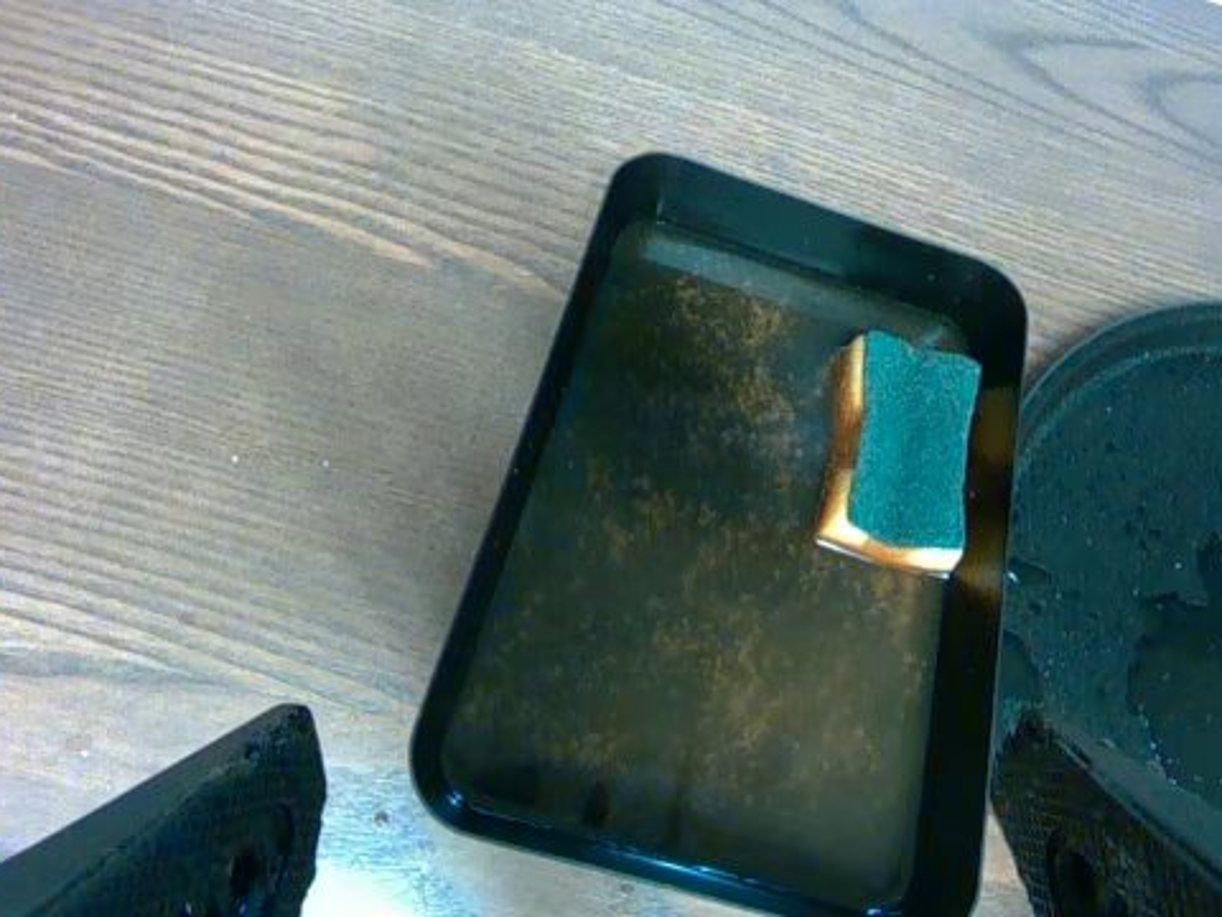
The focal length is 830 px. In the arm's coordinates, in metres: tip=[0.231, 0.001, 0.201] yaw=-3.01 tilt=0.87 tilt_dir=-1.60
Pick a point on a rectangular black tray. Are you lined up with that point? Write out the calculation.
Rectangular black tray: at (703, 717)
Where the gripper would land if it went straight down: (540, 788)
Error right in the picture ~ 0.058 m
Error up in the picture ~ 0.025 m
Picture right, in the arm's axes = (cos(yaw), sin(yaw)) = (cos(-3.01), sin(-3.01)) = (-0.991, -0.131)
Picture up, in the arm's axes = (-sin(yaw), cos(yaw)) = (0.131, -0.991)
Move = error right * picture right + error up * picture up = 0.058 * (-0.991, -0.131) + 0.025 * (0.131, -0.991) = (-0.054, -0.032) m
New position = tip + move = (0.231, 0.001) + (-0.054, -0.032) = (0.177, -0.031) m
Length of the move = sqrt((-0.054)**2 + (-0.032)**2) = 0.063 m
Lined up (within 0.02 m)? 0.063 >= 0.02, so no
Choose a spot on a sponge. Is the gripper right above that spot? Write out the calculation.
Sponge: at (907, 390)
Where the gripper would land if it went straight down: (540, 788)
Error right in the picture ~ 0.136 m
Error up in the picture ~ 0.152 m
Picture right, in the arm's axes = (cos(yaw), sin(yaw)) = (cos(-3.01), sin(-3.01)) = (-0.991, -0.131)
Picture up, in the arm's axes = (-sin(yaw), cos(yaw)) = (0.131, -0.991)
Move = error right * picture right + error up * picture up = 0.136 * (-0.991, -0.131) + 0.152 * (0.131, -0.991) = (-0.115, -0.168) m
New position = tip + move = (0.231, 0.001) + (-0.115, -0.168) = (0.116, -0.167) m
Length of the move = sqrt((-0.115)**2 + (-0.168)**2) = 0.204 m
Lined up (within 0.02 m)? 0.204 >= 0.02, so no
